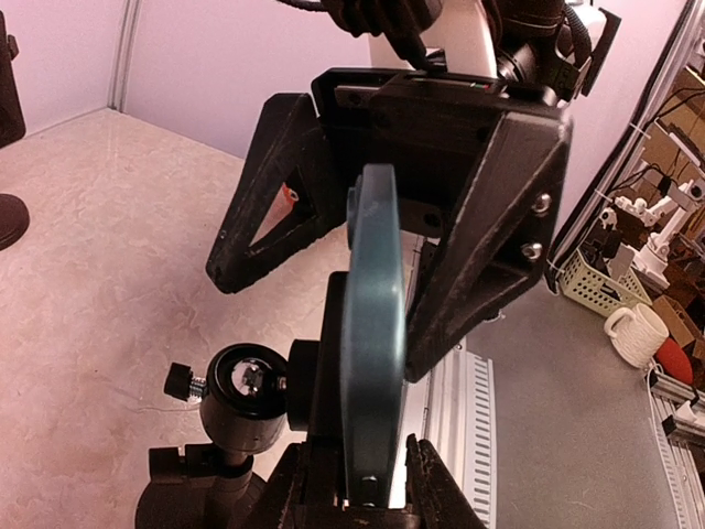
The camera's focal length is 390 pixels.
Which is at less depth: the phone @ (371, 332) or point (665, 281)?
The phone @ (371, 332) is nearer the lens.
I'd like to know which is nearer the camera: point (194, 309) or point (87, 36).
That's point (194, 309).
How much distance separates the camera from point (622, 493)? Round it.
Close to 35 cm.
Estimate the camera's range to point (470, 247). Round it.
Maybe 9 cm.
